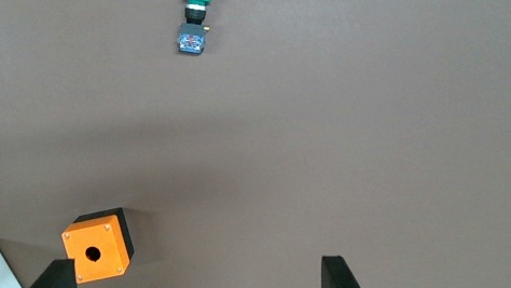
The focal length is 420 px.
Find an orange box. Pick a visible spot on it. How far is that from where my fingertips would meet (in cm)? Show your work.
Where the fingertips would meet: at (199, 264), depth ≈ 16.4 cm
Orange box: at (98, 243), depth ≈ 57.8 cm
Ahead = object depth - fingertip depth = 57.8 - 16.4 = 41.4 cm
Right of the fingertips ≈ -16.7 cm
Down from the fingertips ≈ 12.1 cm
Distance = √(ahead² + right² + down²) = √(41.4² + (-16.7)² + 12.1²) = 46.3 cm
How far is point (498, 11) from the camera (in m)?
0.579
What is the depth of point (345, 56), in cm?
59.4
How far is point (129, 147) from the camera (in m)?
0.621
